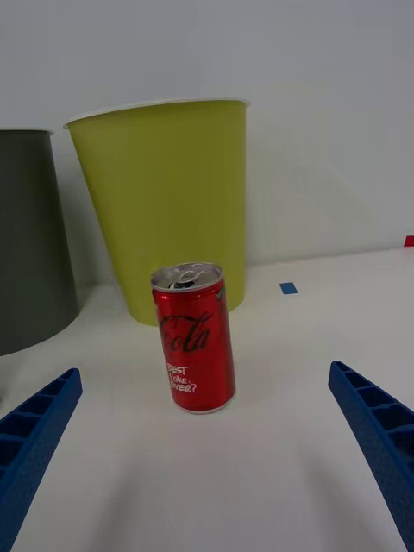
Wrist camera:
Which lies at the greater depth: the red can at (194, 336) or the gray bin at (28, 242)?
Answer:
gray bin
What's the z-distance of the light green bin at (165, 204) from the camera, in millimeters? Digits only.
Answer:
331
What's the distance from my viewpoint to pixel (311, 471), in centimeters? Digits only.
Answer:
20.2
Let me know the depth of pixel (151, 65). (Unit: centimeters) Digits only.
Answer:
43.8
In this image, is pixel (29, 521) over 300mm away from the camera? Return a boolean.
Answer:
False
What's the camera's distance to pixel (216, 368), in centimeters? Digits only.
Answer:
24.1
